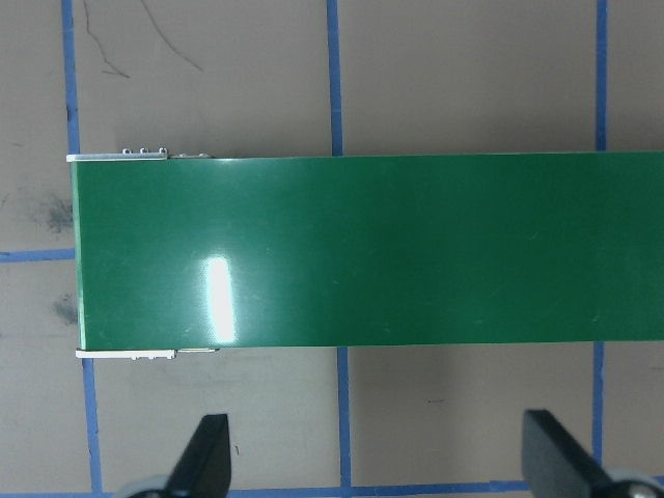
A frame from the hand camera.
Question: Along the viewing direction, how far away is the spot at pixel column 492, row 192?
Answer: 37.6 cm

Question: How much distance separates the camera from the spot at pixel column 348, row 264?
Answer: 38.0 cm

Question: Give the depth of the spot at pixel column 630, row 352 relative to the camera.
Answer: 45.1 cm

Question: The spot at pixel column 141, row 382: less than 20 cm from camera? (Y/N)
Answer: N

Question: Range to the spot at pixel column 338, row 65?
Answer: 43.6 cm

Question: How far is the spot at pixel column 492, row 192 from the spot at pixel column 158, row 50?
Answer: 32.1 cm

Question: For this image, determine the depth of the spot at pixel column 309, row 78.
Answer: 43.7 cm

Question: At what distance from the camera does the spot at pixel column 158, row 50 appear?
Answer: 43.6 cm

